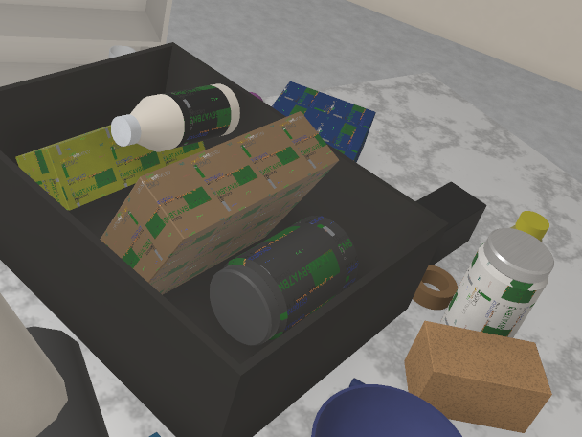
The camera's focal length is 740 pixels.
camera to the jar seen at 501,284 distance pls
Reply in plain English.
69.8 cm, roughly.
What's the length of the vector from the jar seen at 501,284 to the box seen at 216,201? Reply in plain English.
About 28.0 cm, straight-line.
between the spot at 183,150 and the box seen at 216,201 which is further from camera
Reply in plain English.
The spot at 183,150 is farther.
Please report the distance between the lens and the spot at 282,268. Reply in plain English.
About 67.1 cm from the camera.
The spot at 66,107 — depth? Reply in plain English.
Estimated at 80.0 cm.
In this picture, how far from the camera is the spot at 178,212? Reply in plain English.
The depth is 58.8 cm.
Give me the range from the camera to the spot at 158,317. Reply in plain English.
56.2 cm or so.
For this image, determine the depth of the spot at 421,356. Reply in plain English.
Estimated at 69.3 cm.
